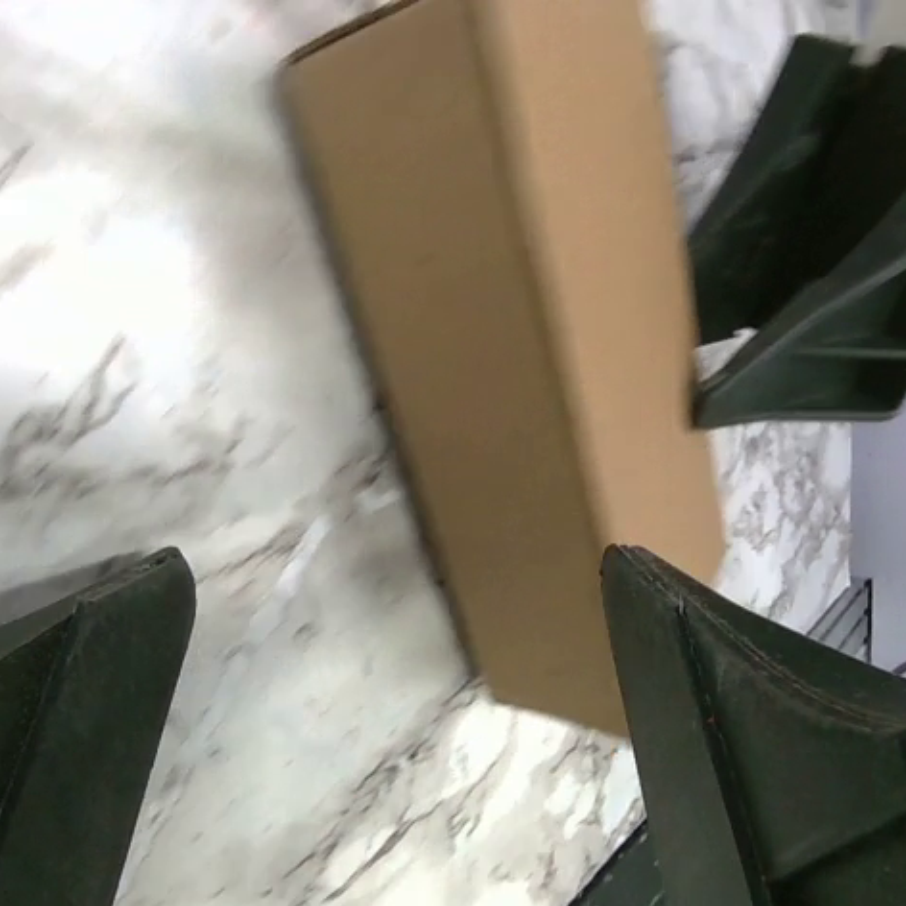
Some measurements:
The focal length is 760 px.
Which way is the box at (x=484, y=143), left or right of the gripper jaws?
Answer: That's right.
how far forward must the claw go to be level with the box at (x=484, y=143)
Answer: Still 60 millimetres.
